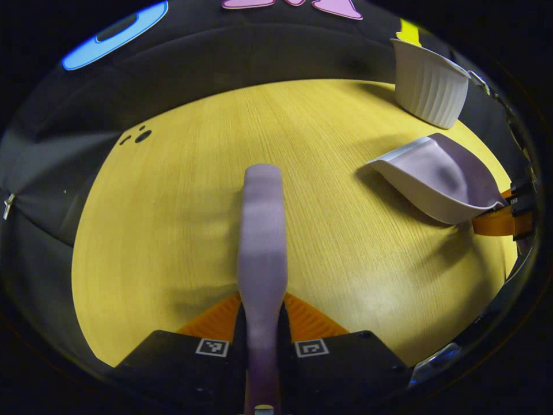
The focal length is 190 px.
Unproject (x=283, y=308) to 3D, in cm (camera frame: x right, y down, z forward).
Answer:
(0.6, 7.9, 11.0)

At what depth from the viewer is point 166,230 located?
0.621 feet

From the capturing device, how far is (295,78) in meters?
0.415

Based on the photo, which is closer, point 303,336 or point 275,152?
point 303,336

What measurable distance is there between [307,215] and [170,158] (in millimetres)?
242

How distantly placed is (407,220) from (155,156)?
0.402 meters

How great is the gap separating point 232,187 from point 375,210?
16.8cm

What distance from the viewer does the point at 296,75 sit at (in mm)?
408

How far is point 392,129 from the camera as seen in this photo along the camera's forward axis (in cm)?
26.0

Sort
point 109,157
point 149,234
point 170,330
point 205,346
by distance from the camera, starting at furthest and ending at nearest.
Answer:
point 109,157, point 149,234, point 170,330, point 205,346

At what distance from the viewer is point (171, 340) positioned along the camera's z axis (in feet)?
0.179

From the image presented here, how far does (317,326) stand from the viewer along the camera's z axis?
85mm

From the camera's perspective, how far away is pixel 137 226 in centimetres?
19.4

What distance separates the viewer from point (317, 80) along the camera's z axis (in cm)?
40.6

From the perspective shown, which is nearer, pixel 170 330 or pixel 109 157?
pixel 170 330

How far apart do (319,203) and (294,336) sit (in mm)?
147

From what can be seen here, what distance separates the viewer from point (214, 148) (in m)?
0.256

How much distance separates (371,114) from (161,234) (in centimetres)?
42.5

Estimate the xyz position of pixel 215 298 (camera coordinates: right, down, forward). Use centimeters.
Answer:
(-5.6, 9.8, 14.6)

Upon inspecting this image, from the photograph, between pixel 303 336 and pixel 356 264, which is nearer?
pixel 303 336

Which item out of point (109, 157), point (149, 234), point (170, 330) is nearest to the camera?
point (170, 330)

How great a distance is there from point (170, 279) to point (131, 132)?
505 mm

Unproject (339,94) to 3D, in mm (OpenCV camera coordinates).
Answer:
(157, -306, 345)
